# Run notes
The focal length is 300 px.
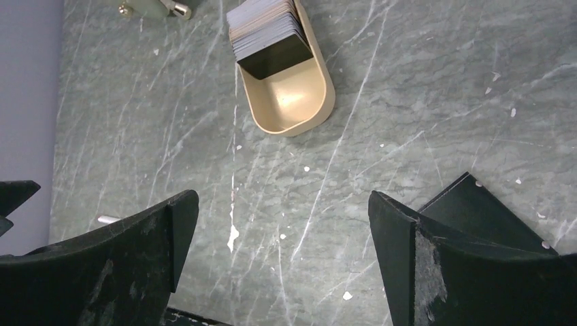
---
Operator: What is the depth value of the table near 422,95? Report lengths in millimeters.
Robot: Approx. 326 millimeters.
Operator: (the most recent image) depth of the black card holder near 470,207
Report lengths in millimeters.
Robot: Approx. 285 millimeters.
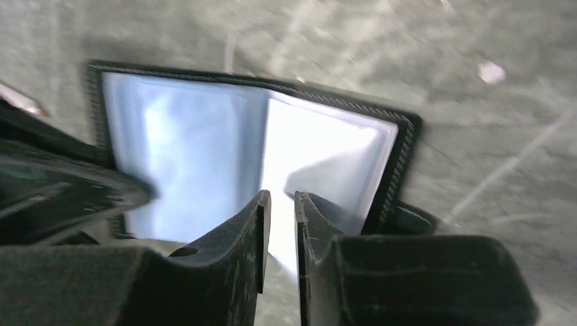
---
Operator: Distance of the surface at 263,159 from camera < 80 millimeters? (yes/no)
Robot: No.
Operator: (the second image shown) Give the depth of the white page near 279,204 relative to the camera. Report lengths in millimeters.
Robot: Approx. 165 millimeters.
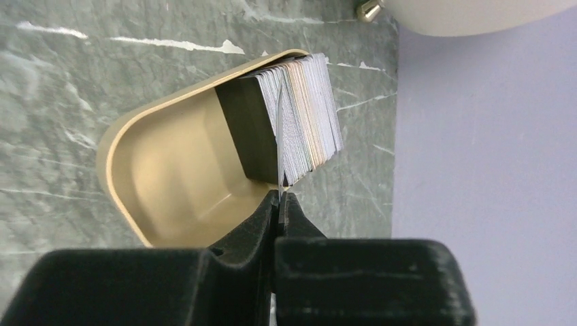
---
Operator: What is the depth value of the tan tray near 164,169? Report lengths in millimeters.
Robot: Approx. 213 millimeters.
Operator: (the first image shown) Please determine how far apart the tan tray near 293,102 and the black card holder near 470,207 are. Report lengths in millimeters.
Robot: Approx. 238 millimeters.
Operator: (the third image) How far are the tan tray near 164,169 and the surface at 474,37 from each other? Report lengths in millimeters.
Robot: Approx. 387 millimeters.
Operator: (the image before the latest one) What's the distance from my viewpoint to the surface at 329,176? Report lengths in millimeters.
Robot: Approx. 144 millimeters.
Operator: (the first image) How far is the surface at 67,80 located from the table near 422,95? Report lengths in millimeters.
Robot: Approx. 731 millimeters.
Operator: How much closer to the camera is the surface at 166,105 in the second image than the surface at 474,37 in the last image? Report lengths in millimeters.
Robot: 225 millimeters.
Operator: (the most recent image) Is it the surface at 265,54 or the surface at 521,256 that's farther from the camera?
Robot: The surface at 521,256.
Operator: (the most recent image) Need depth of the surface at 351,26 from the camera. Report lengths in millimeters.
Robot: Approx. 350 millimeters.
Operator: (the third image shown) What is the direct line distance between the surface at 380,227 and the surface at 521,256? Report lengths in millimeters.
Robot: Approx. 175 millimeters.
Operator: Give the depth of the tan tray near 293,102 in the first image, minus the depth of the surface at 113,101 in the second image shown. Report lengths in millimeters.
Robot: 255 millimeters.
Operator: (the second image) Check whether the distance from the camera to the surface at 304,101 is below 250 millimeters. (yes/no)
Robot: Yes.
